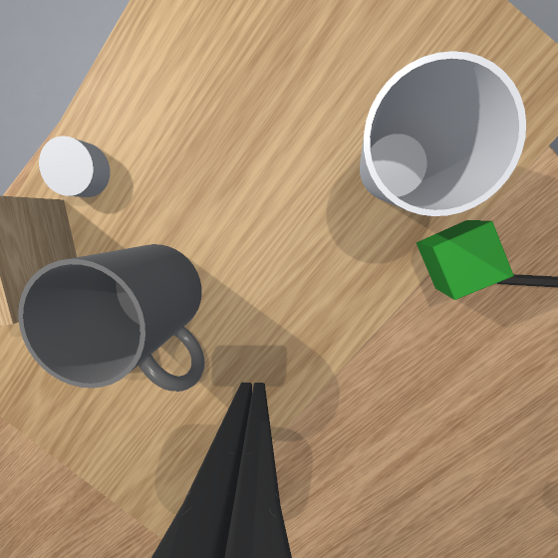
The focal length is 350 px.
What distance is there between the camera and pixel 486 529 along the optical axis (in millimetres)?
311

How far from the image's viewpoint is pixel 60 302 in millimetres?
232

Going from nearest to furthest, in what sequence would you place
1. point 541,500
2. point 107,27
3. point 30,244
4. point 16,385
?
1. point 30,244
2. point 541,500
3. point 16,385
4. point 107,27

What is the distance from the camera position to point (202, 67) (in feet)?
0.86

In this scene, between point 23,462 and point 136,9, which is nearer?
point 136,9

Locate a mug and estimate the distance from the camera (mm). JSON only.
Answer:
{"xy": [103, 318], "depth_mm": 273}

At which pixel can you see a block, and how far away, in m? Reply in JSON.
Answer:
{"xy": [29, 245], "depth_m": 0.253}

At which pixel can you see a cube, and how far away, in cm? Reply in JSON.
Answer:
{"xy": [465, 258], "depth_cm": 23.1}

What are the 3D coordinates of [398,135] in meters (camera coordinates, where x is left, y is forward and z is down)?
(-0.088, 0.255, -0.106)

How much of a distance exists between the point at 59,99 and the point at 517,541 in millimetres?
1319

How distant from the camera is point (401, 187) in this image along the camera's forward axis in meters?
0.26

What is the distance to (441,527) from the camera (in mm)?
315

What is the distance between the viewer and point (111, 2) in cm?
93.2

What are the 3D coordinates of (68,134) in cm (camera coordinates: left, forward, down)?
(17.2, 28.3, -11.8)

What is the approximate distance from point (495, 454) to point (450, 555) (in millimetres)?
110

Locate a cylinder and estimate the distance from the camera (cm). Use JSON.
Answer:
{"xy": [74, 167], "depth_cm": 26.4}

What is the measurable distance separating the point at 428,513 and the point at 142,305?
1.027 ft

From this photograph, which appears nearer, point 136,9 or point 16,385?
point 136,9

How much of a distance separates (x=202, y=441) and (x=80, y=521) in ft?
0.55

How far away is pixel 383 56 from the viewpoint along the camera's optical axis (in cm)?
25.0

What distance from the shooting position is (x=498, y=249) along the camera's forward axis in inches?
8.97

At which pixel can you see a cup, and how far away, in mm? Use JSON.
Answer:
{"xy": [442, 135], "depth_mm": 223}
